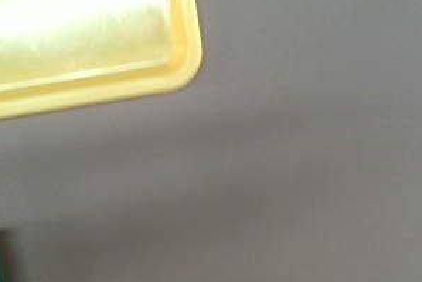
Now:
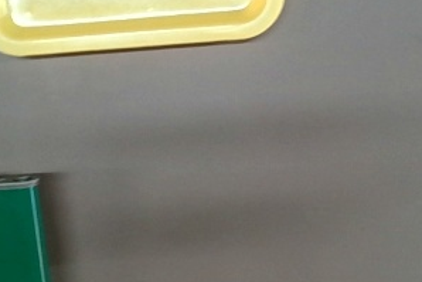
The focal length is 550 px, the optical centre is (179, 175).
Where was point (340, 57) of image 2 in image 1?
[257, 96]
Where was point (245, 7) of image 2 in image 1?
[168, 60]
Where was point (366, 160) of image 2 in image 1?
[290, 185]
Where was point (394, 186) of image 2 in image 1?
[317, 204]
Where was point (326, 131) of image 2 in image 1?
[252, 162]
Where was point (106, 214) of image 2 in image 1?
[59, 262]
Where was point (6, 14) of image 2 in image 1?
out of view
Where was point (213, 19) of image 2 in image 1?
[140, 73]
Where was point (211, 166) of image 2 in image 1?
[152, 205]
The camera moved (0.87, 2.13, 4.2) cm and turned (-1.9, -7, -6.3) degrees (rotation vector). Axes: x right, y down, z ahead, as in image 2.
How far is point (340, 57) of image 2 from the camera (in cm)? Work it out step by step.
Same point in image 1: (257, 96)
Lens distortion: small
Corrected for the turn = (257, 96) rotated by (1.9, 7, 6.3) degrees = (337, 88)
Disparity in y = 88 - 57 = 31 px
Pixels from centre = 88 - 175 = -87 px
Depth = (focal length * move down - pixels from centre * move ahead) / disparity = (550 * 2.13 - (-87) * 4.2) / 31 = (1171.5 - (-365.4)) / 31 = 1536.9 / 31 = 49.6 cm
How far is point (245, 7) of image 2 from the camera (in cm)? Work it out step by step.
Same point in image 1: (168, 60)
Lens distortion: small
Corrected for the turn = (168, 60) rotated by (1.9, 7, 6.3) degrees = (249, 43)
Disparity in y = 43 - 7 = 36 px
Pixels from centre = 43 - 175 = -132 px
Depth = (focal length * move down - pixels from centre * move ahead) / disparity = (550 * 2.13 - (-132) * 4.2) / 36 = (1171.5 - (-554.4)) / 36 = 1725.9 / 36 = 47.9 cm
